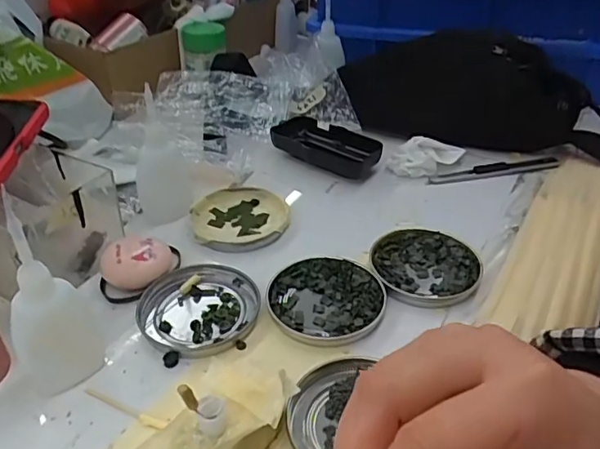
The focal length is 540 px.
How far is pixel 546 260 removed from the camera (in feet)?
1.309

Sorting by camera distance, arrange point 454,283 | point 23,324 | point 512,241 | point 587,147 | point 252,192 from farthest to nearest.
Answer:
point 587,147 > point 252,192 > point 512,241 > point 454,283 > point 23,324

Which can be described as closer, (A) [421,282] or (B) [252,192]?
(A) [421,282]

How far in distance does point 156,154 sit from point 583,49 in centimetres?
48.5

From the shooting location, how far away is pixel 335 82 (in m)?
0.589

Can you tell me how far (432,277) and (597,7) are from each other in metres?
0.416

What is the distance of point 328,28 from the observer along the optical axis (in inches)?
24.70

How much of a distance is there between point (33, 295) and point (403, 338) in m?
0.219

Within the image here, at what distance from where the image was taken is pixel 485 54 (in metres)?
0.508

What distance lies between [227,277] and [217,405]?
0.146m

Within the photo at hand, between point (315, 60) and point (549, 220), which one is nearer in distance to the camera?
point (549, 220)

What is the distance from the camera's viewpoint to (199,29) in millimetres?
634

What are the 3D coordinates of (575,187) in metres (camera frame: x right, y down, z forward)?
(0.255, -0.034, 0.503)

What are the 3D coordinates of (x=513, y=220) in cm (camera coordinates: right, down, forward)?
(17.6, -0.4, 44.8)

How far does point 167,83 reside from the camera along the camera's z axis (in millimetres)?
586

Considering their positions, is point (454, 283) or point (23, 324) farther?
point (454, 283)

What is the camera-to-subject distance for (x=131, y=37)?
60.3 centimetres

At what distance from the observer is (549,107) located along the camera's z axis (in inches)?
22.86

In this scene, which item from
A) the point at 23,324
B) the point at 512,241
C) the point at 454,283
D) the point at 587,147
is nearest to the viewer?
the point at 23,324

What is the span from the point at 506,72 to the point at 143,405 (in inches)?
17.37

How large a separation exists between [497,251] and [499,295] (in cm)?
6.3

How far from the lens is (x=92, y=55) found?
0.579 metres

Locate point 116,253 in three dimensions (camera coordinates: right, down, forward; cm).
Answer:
(-13.0, 2.1, 38.4)
